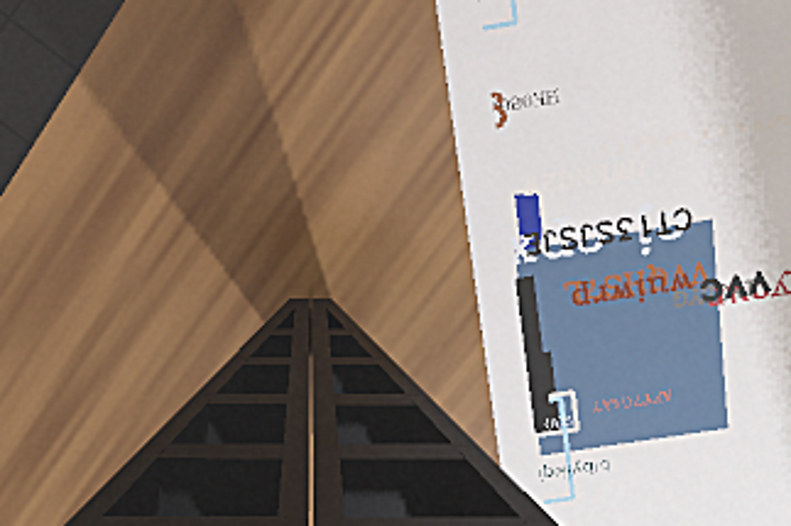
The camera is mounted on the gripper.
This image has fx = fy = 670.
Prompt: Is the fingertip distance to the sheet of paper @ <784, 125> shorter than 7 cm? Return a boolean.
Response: False

